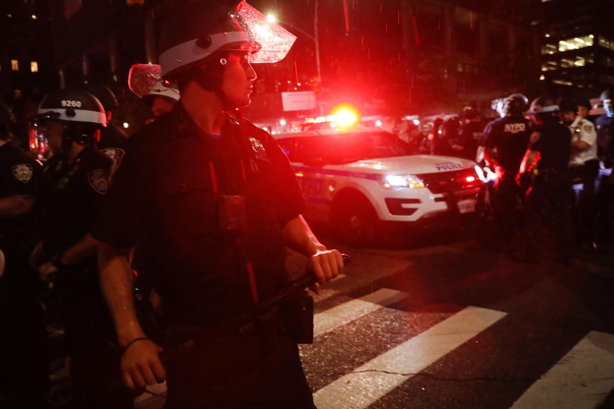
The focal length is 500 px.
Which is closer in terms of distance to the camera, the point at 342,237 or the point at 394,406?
the point at 394,406

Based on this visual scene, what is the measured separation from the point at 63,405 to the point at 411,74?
109 ft

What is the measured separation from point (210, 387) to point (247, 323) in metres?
0.25

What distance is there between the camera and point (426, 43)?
44125 millimetres

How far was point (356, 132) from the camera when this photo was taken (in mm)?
8875

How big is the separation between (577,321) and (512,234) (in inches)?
92.4

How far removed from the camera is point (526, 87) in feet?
135

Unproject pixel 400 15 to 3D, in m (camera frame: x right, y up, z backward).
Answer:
(7.81, 15.73, -41.31)

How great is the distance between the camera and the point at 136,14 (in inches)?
1816

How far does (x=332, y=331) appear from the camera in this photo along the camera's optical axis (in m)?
4.62

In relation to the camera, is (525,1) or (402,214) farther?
(525,1)

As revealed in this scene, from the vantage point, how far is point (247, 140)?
1.83 metres

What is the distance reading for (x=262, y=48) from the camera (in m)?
2.11

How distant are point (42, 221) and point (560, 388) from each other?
11.9ft

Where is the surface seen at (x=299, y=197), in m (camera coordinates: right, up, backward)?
(-0.03, 0.03, -1.98)

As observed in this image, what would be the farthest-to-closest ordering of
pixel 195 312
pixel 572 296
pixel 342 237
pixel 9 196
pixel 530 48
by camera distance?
pixel 530 48 → pixel 342 237 → pixel 572 296 → pixel 9 196 → pixel 195 312

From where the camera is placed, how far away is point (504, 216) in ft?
22.6

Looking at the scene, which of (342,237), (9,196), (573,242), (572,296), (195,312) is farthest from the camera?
(342,237)

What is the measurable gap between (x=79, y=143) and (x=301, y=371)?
186 cm

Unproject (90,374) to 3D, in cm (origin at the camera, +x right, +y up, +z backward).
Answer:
(-109, -86, -250)

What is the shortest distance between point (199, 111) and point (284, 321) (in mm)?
807

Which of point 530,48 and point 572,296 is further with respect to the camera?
point 530,48

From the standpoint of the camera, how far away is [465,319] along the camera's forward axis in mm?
4711
